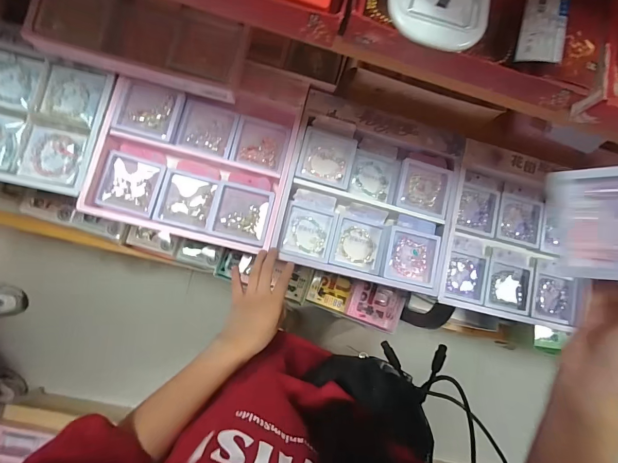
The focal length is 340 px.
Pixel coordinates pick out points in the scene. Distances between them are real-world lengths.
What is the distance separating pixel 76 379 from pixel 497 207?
1351 millimetres

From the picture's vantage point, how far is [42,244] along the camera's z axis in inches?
43.28

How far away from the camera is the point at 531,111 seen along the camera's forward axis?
35.4cm

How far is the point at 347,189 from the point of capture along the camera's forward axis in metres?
0.568

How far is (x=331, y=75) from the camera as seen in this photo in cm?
58.1

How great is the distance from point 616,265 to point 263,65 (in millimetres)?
516

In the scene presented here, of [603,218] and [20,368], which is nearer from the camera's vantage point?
[603,218]

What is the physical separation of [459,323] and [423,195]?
1.545 ft

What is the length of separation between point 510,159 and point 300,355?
49.8 cm

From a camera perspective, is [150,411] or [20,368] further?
[20,368]

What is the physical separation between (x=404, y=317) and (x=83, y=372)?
1.080 m

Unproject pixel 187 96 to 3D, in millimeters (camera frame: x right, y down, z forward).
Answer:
(-201, -223, 558)

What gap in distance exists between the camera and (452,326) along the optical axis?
0.903 meters

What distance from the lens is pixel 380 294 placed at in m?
0.802

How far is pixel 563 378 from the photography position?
0.927 feet

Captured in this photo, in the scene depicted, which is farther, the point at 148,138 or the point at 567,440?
the point at 148,138

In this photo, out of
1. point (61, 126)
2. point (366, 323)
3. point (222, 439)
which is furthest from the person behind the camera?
point (366, 323)

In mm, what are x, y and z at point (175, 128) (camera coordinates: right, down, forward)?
(-214, -165, 543)

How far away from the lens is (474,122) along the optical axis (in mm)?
624

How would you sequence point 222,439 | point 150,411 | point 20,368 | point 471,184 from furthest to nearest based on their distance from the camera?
point 20,368, point 471,184, point 150,411, point 222,439

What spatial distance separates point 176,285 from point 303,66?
0.887 meters

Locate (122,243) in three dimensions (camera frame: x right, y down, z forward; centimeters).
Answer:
(-42.6, 2.6, 77.0)

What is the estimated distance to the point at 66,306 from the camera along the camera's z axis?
116.2cm
